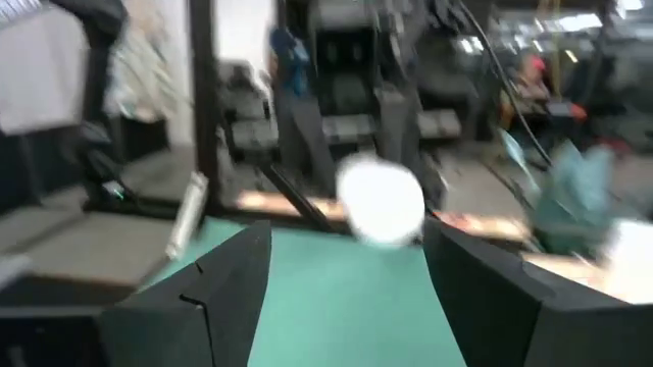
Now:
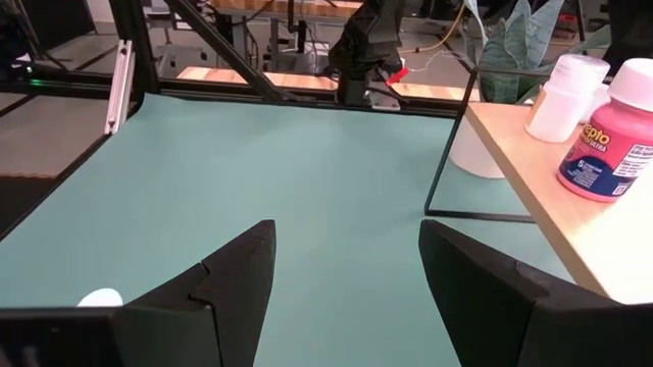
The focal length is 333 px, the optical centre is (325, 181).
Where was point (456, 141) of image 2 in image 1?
hidden
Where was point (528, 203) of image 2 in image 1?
out of view
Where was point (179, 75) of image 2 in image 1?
[239, 200]
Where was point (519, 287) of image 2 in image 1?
on the gripper
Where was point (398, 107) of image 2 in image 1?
hidden
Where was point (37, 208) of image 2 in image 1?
hidden
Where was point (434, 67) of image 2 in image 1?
[480, 194]
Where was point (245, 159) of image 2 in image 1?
[293, 293]
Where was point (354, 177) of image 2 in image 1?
[404, 322]
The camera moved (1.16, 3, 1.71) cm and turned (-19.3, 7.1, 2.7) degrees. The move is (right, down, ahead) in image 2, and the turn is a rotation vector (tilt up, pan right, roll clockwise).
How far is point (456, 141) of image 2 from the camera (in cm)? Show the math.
Same point in image 1: hidden, so can't triangulate
Estimated depth ≈ 48.3 cm
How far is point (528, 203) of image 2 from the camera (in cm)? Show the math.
Same point in image 1: out of view, so can't triangulate
Estimated depth ≈ 21.2 cm
